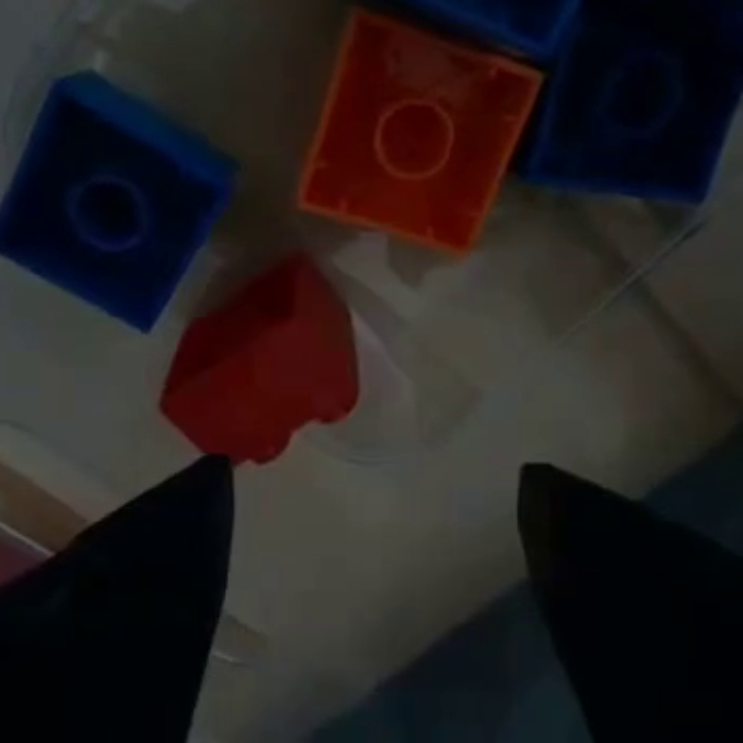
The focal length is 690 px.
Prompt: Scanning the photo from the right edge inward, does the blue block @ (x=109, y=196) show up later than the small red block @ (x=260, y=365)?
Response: yes

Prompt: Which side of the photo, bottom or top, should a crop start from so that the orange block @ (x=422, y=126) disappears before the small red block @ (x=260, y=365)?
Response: top

